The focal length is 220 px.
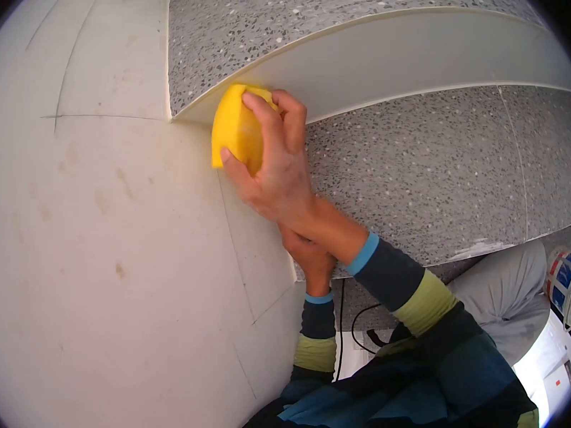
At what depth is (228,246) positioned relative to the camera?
27.3 cm

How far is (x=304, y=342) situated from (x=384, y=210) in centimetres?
26.6

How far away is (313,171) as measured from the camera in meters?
0.36

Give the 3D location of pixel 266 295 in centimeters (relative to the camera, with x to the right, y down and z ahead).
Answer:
(-2.8, 12.6, 32.2)

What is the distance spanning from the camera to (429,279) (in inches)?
8.50

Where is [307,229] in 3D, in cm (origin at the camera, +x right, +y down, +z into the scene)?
(2.4, 1.6, 23.8)

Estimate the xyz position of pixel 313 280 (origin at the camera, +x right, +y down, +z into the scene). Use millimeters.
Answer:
(45, 106, 338)

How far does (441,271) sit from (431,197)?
0.32 meters

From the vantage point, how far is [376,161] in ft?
1.02

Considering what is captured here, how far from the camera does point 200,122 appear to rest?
24.5 cm

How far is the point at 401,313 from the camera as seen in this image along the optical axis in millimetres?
230

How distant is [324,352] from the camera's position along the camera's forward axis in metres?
0.33

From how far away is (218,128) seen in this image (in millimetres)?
209

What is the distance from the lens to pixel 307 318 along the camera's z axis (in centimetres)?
36.3

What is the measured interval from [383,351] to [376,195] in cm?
33.4
